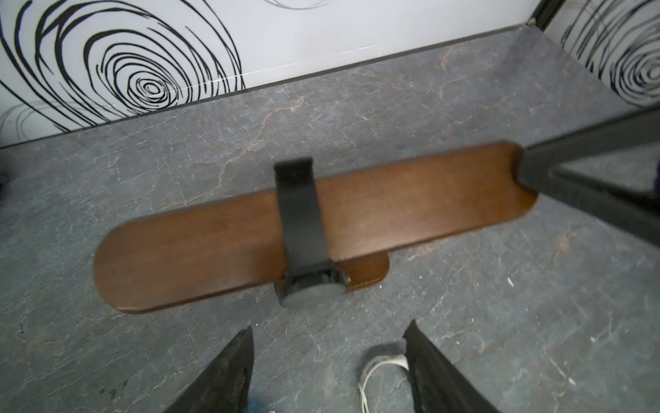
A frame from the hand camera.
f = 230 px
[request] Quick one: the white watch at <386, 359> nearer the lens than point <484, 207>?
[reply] no
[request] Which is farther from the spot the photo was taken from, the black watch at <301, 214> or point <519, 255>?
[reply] point <519, 255>
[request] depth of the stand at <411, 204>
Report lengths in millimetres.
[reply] roughly 128 mm
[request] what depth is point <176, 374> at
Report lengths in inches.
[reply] roughly 8.9 in
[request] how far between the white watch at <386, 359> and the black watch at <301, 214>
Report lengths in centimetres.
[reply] roughly 17.3 cm
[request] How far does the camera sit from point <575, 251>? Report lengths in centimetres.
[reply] roughly 26.9 cm
